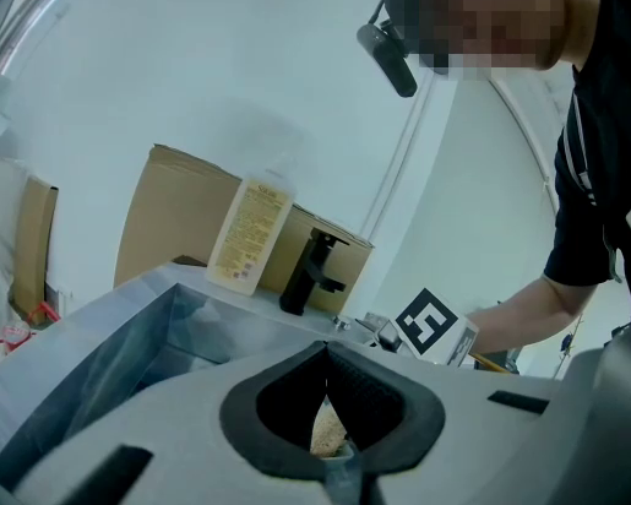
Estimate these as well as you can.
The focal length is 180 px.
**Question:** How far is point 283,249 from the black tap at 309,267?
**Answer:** around 14.5 cm

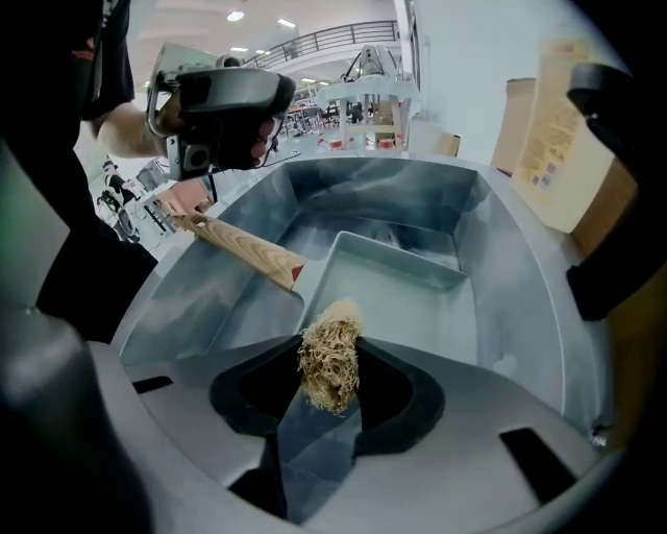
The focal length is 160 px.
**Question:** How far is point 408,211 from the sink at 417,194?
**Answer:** around 3.9 cm

